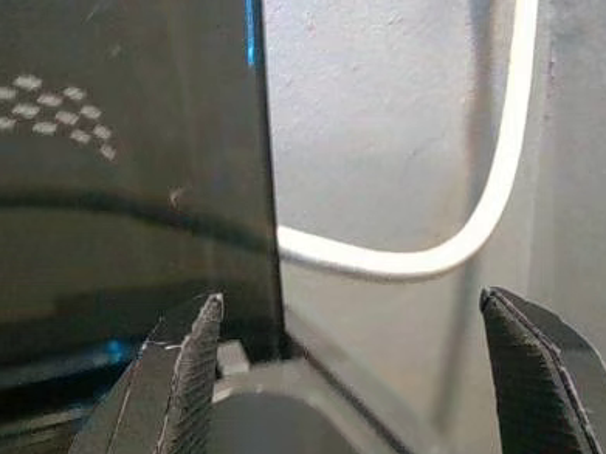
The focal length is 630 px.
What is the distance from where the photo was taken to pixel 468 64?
560 millimetres

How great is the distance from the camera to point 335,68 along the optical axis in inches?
19.82

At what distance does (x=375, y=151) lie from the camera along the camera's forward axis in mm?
543

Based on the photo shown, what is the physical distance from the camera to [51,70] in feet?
0.847

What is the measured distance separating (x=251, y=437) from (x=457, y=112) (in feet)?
1.266

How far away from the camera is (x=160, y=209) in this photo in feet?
0.963

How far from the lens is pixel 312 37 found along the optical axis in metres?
0.486

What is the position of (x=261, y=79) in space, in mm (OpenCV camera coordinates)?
(-20, -70, 298)

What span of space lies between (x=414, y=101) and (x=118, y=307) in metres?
0.343

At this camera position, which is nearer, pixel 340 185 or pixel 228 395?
pixel 228 395

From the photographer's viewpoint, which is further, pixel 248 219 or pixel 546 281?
pixel 546 281

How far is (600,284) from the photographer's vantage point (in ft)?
2.018

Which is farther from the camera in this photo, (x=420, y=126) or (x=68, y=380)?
(x=420, y=126)

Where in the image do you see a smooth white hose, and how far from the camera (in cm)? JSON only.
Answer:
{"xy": [499, 172], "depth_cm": 47.5}

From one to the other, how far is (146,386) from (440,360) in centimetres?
60.8

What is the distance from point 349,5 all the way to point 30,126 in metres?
0.307

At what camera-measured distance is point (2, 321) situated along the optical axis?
10.92 inches

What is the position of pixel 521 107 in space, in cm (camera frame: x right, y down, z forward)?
(16.9, -9.3, 49.6)
